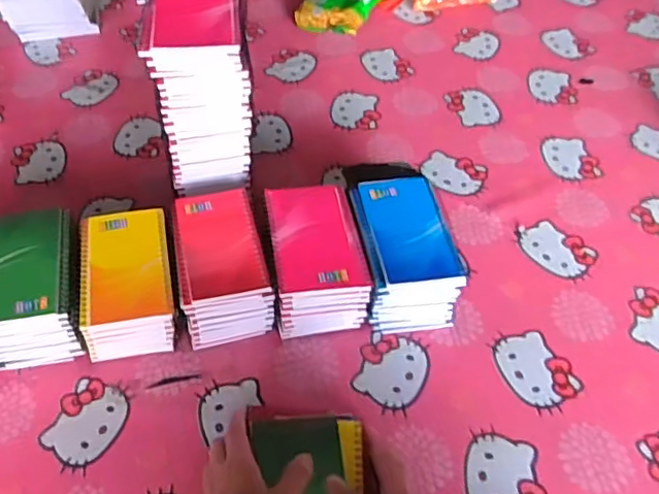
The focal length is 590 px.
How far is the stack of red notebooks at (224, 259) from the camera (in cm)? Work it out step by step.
Edge pixels: (204, 194), (237, 341)
Physical size ≈ 16.9 cm
Size in pixels = √((237 - 204)² + (341 - 194)²) = 151 px
Depth = focal length × physical size / size in pixels = 590 × 16.9 / 151 = 66.0 cm
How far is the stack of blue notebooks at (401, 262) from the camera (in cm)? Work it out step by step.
Edge pixels: (397, 178), (422, 331)
Physical size ≈ 17.6 cm
Size in pixels = √((422 - 397)² + (331 - 178)²) = 155 px
Depth = focal length × physical size / size in pixels = 590 × 17.6 / 155 = 67.0 cm
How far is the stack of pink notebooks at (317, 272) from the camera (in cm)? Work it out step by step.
Edge pixels: (311, 186), (327, 334)
Physical size ≈ 16.5 cm
Size in pixels = √((327 - 311)² + (334 - 186)²) = 149 px
Depth = focal length × physical size / size in pixels = 590 × 16.5 / 149 = 65.3 cm
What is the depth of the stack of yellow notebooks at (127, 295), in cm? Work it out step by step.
Edge pixels: (116, 212), (133, 357)
Physical size ≈ 15.9 cm
Size in pixels = √((133 - 116)² + (357 - 212)²) = 146 px
Depth = focal length × physical size / size in pixels = 590 × 15.9 / 146 = 64.3 cm
